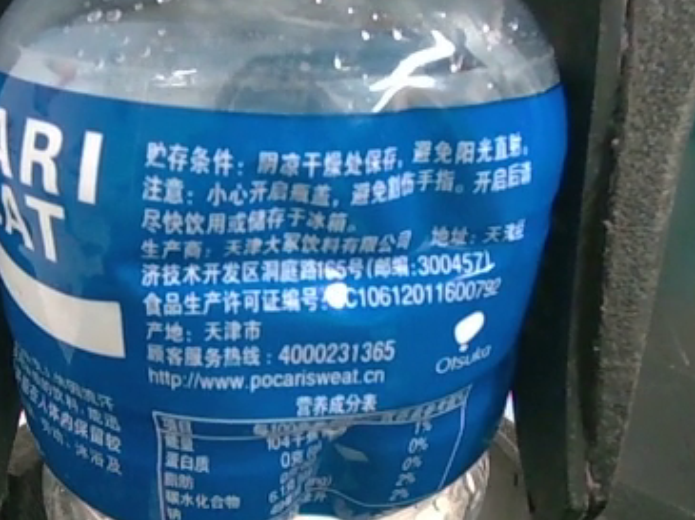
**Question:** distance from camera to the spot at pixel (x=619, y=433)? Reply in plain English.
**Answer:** 80 mm.

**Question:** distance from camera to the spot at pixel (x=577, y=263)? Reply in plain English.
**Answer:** 78 mm.

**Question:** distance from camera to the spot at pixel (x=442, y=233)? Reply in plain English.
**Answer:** 65 mm.

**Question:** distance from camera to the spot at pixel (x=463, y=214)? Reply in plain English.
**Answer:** 65 mm.

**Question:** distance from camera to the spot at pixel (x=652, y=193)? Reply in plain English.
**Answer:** 77 mm.

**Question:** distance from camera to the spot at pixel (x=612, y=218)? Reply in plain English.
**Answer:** 77 mm.

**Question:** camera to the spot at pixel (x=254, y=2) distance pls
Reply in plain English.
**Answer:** It's roughly 61 mm from the lens.

